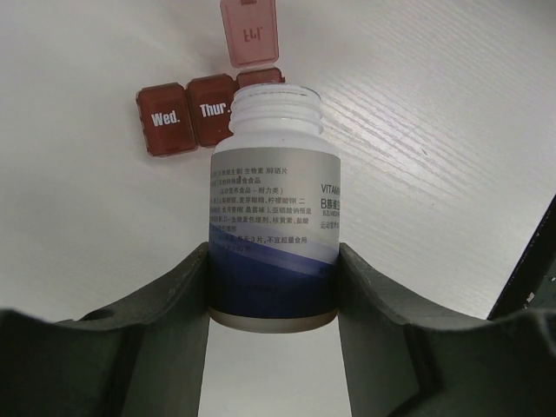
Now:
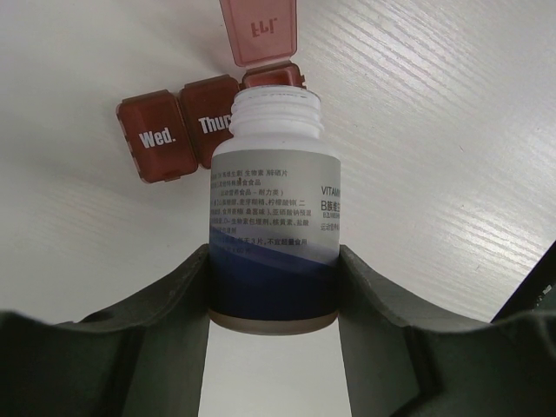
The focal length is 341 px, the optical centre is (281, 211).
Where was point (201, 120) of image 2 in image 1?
[202, 106]
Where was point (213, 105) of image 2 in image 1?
[212, 96]
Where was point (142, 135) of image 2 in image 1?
[153, 115]
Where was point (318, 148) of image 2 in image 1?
moved
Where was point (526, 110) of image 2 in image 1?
[475, 123]
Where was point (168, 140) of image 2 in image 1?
[174, 120]
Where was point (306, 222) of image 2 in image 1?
moved
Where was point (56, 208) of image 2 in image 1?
[71, 186]
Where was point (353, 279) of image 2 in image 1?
on the gripper
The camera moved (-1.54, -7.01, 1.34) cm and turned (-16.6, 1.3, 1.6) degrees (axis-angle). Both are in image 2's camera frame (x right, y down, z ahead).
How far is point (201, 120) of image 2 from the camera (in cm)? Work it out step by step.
Match in image 1: (202, 106)
Lens distortion: small
With the camera's turn undone = (202, 106) rotated by (16.6, -1.3, -1.6) degrees = (176, -15)
Shift in y = -15 − 120 = -135 px
Pixels from centre = -15 − 211 = -226 px
Depth = (focal length × move down − pixels from centre × move ahead) ÷ shift = (341 × (-7.01) − (-226) × 1.34) ÷ (-135) = (-2390.41 − (-302.84)) ÷ (-135) = -2087.57 ÷ (-135) = 15.5 cm
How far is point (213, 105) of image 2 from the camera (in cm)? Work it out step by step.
Match in image 1: (212, 96)
Lens distortion: small
With the camera's turn undone = (212, 96) rotated by (16.6, -1.3, -1.6) degrees = (187, -28)
Shift in y = -28 − 105 = -133 px
Pixels from centre = -28 − 211 = -239 px
Depth = (focal length × move down − pixels from centre × move ahead) ÷ shift = (341 × (-7.01) − (-239) × 1.34) ÷ (-133) = (-2390.41 − (-320.26)) ÷ (-133) = -2070.15 ÷ (-133) = 15.6 cm
